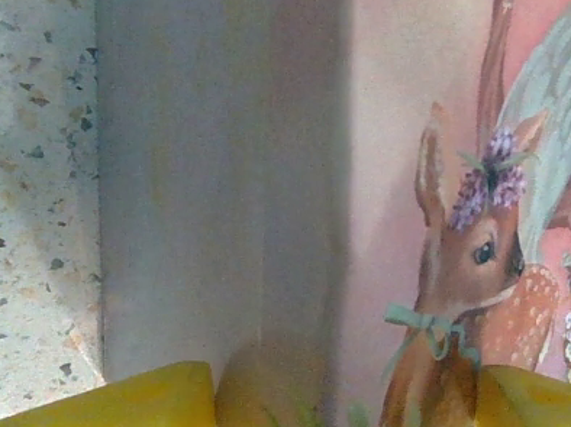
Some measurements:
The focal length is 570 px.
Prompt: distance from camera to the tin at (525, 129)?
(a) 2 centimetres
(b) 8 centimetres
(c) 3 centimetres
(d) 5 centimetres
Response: (b)

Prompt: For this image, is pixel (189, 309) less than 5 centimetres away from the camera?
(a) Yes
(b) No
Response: (b)

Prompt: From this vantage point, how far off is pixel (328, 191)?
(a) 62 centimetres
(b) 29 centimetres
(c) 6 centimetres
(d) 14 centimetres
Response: (c)

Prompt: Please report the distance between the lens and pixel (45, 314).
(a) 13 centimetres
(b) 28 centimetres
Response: (a)

